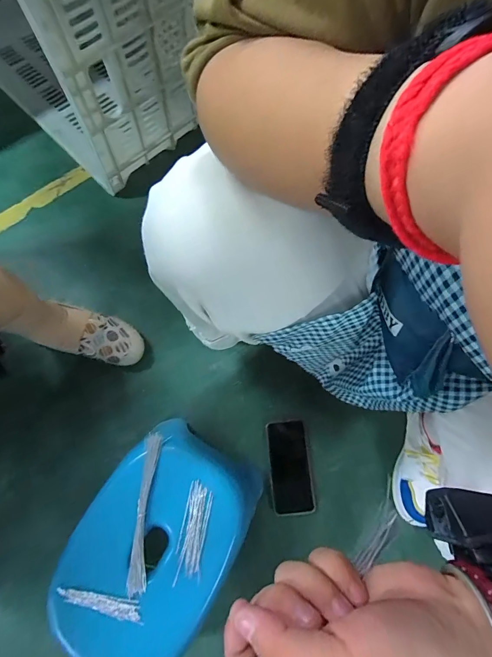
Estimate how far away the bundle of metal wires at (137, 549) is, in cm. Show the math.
Opposite edges: (157, 431), (134, 598)
Physical size: about 22.3 cm
Size in pixels = sqrt((157 - 134)^2 + (598 - 431)^2) = 169 px
Focal length: about 330 px
Depth = focal length * physical size / size in pixels = 330 * 22.3 / 169 = 43.5 cm
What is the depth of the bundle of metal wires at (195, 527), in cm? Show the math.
Opposite edges: (193, 480), (174, 585)
Physical size: about 14.1 cm
Size in pixels = sqrt((193 - 174)^2 + (585 - 480)^2) = 107 px
Depth = focal length * physical size / size in pixels = 330 * 14.1 / 107 = 43.5 cm
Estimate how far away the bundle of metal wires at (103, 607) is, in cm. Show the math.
Opposite edges: (58, 594), (139, 611)
Physical size: about 10.3 cm
Size in pixels = sqrt((139 - 58)^2 + (611 - 594)^2) = 83 px
Depth = focal length * physical size / size in pixels = 330 * 10.3 / 83 = 41.0 cm
